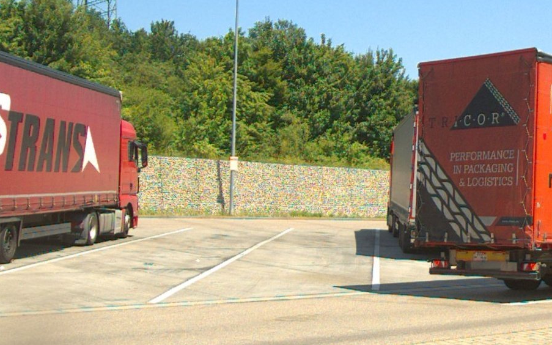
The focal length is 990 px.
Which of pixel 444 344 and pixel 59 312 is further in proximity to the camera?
pixel 59 312

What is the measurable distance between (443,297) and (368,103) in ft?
142

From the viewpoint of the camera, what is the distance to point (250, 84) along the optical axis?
53447mm

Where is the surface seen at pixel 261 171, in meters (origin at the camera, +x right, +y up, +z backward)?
(-0.69, 0.04, -50.82)

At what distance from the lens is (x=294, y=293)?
17965 millimetres

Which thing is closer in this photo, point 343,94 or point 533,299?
point 533,299

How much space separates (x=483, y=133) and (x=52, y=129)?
10.7 meters

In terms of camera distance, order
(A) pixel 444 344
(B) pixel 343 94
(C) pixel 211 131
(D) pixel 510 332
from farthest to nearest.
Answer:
(B) pixel 343 94, (C) pixel 211 131, (D) pixel 510 332, (A) pixel 444 344

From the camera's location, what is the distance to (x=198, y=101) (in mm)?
51949

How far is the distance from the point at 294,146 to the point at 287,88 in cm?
383

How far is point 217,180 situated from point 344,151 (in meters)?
11.6

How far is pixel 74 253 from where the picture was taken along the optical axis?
24.2 meters

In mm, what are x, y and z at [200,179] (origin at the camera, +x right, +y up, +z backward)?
(-3592, -336, -48375)

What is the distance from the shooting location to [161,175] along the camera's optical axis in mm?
47056

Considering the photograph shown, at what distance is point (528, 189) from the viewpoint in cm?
1589

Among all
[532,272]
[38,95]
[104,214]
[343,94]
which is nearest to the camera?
[532,272]

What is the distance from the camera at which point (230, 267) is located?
22.1 meters

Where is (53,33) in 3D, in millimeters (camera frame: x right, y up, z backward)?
(-9885, 5894, -46109)

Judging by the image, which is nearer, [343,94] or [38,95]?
[38,95]

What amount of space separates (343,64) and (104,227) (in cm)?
3358

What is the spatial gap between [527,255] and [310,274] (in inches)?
232

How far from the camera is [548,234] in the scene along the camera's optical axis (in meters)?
16.2

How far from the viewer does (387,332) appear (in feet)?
38.8
